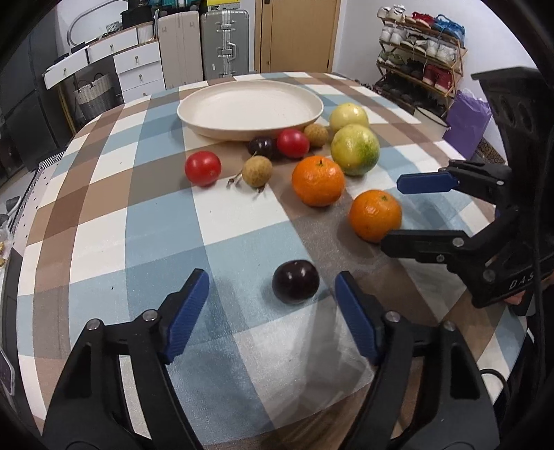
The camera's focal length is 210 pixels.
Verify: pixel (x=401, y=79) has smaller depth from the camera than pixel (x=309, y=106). no
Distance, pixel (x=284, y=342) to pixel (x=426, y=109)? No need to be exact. Best guess: 67 in.
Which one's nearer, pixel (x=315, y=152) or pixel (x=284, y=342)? Pixel (x=284, y=342), by the look of it.
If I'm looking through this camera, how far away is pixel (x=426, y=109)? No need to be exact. I'd say 42 in.
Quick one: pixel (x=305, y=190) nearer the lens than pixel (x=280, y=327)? no
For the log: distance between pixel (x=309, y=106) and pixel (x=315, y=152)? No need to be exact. Looks like 4 in.
